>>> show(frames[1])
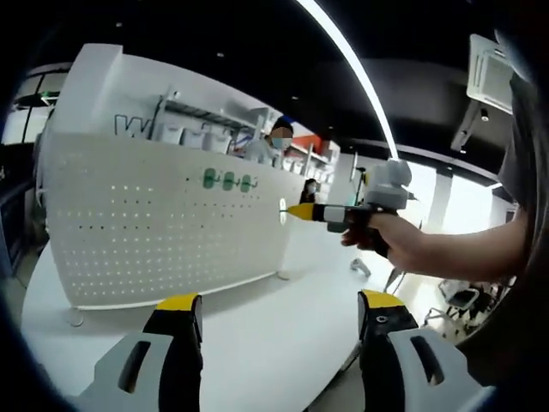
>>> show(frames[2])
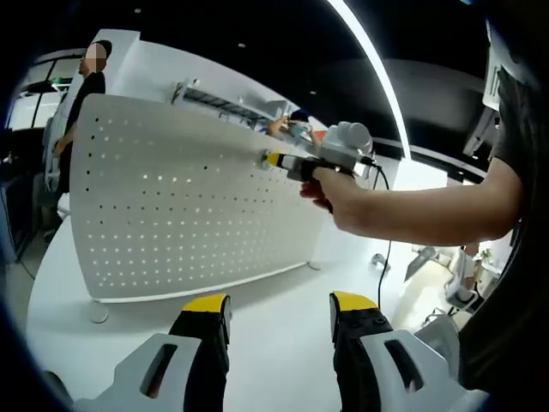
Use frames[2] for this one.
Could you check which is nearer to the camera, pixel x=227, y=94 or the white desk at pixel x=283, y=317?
I'd say the white desk at pixel x=283, y=317.
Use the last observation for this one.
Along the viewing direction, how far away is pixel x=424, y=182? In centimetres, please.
The camera is 407.3 cm from pixel x=424, y=182.
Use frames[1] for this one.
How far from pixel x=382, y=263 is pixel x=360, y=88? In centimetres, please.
271.2 cm
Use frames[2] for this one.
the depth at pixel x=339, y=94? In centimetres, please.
Around 274.8 cm.
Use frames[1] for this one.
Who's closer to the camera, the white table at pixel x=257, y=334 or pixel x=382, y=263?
The white table at pixel x=257, y=334 is nearer the lens.
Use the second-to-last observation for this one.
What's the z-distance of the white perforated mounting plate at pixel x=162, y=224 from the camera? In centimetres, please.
That's 32.0 cm.
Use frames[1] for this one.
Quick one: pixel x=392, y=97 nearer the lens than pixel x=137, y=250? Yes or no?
no
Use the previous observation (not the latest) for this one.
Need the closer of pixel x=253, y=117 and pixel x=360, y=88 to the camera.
Pixel x=360, y=88 is nearer.
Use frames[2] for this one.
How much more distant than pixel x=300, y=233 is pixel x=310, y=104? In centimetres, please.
By about 282.8 cm.
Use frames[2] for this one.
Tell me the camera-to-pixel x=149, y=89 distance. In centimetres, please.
It's 160.8 cm away.
